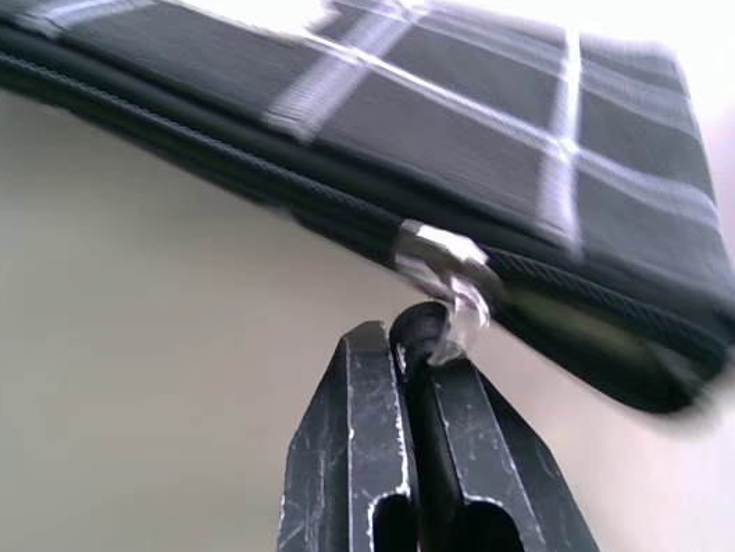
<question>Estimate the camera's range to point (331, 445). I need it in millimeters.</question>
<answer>63</answer>
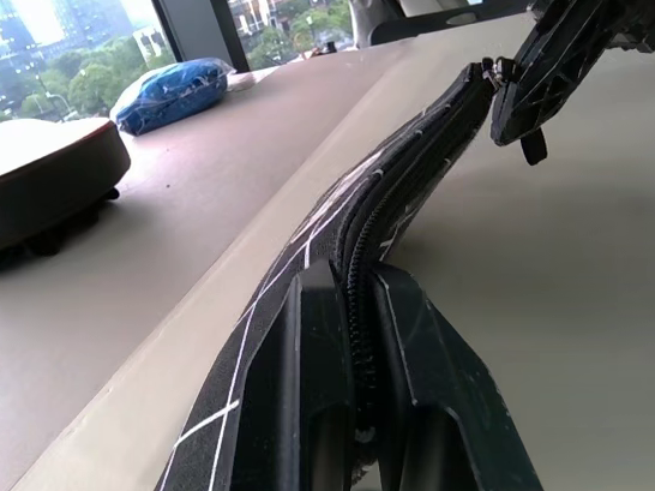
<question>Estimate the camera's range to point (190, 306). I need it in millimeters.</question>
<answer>253</answer>
